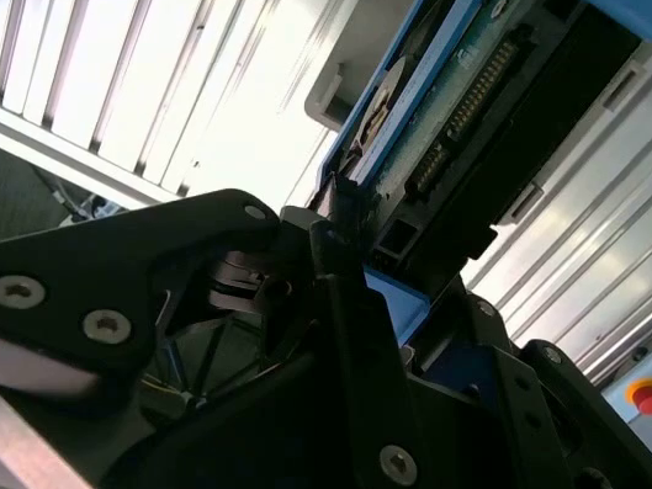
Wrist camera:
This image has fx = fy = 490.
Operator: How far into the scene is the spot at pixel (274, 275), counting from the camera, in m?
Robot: 0.115 metres
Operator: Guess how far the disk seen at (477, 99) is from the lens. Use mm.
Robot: 110 millimetres
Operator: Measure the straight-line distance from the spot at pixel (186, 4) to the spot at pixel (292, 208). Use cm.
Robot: 30.0 centimetres
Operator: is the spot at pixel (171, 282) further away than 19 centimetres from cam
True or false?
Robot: false
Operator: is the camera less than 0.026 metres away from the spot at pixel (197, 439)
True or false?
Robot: false
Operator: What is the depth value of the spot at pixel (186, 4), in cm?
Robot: 36.6 centimetres
